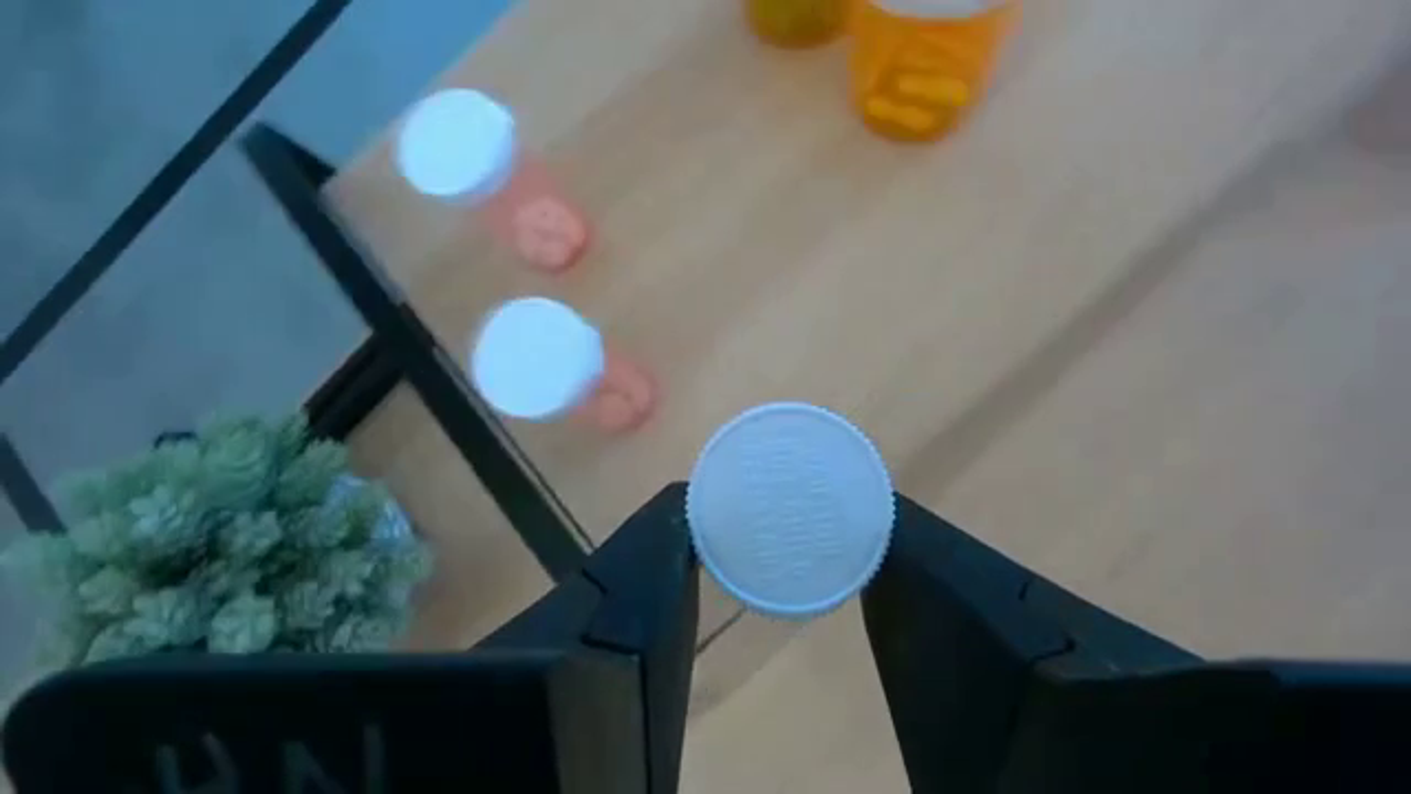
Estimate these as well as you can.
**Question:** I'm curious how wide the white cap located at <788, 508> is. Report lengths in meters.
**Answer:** 0.026 meters.

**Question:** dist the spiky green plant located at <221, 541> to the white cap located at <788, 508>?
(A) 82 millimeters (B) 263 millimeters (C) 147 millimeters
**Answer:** (B)

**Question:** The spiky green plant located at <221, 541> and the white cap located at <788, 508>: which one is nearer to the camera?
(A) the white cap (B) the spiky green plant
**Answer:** (A)

